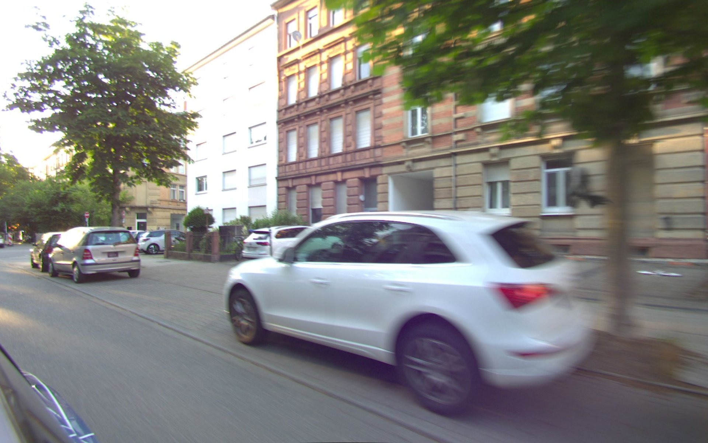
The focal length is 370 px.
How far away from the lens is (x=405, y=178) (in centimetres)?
1944

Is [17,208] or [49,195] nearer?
[49,195]

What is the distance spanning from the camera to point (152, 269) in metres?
14.2

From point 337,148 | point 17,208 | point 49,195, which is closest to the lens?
point 337,148

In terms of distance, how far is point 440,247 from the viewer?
10.3 feet

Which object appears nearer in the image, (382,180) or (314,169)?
(382,180)

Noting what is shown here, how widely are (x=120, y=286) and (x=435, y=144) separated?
12.9 metres

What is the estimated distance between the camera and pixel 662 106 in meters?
3.88

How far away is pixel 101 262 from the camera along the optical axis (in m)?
10.6

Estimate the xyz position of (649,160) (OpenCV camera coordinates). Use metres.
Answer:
(9.51, -1.85, 11.64)

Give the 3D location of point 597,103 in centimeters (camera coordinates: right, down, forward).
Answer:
(263, -120, 389)

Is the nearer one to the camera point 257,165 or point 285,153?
point 285,153

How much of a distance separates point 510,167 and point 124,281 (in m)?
13.9

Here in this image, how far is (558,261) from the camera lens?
3.03m

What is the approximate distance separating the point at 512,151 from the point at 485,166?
1.27m

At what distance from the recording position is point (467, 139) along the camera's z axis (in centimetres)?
1520

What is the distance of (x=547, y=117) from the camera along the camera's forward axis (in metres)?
5.12

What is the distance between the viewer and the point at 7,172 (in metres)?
47.1

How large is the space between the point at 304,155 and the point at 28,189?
37696mm

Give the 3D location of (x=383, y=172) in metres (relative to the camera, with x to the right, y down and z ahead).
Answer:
(1.71, -2.29, 18.17)

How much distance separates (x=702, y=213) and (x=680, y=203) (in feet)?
1.87

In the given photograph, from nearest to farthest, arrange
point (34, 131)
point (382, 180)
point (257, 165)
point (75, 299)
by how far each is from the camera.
point (75, 299)
point (34, 131)
point (382, 180)
point (257, 165)

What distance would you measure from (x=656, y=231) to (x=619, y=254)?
32.0ft
